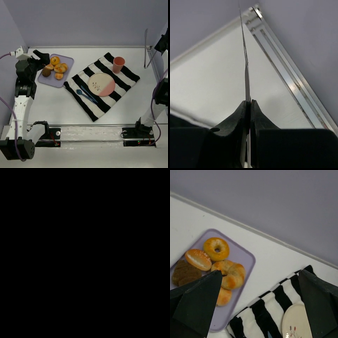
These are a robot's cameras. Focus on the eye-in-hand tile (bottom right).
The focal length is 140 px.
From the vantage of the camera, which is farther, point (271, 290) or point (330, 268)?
point (330, 268)

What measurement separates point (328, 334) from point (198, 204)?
0.62 meters

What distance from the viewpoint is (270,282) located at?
1.824 feet

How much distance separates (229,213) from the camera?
0.61m

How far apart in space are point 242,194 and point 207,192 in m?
0.13

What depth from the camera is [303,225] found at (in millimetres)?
632

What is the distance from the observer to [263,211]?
23.22 inches

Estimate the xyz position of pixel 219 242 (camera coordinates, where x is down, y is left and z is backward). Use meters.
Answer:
(-0.041, 0.118, -0.492)

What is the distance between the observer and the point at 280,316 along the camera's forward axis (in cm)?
49.3

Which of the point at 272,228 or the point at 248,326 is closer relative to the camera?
the point at 248,326

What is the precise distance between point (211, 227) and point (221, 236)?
0.159ft

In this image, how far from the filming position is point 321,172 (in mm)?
439

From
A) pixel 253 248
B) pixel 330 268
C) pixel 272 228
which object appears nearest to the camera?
pixel 253 248

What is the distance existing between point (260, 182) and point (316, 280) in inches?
18.55

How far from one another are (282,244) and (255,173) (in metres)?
0.36

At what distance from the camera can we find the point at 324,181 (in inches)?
18.09

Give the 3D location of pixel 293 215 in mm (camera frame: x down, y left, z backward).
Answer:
(-166, -171, -587)

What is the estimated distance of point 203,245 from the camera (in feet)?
1.53

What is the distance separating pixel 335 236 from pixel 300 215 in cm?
23.5

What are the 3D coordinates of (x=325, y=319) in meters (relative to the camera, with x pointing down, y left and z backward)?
(0.039, -0.043, -0.080)

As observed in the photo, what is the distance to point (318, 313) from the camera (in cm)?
9.1

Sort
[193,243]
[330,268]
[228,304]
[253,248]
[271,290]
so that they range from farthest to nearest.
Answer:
[330,268], [253,248], [271,290], [193,243], [228,304]

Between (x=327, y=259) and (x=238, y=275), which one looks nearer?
(x=238, y=275)
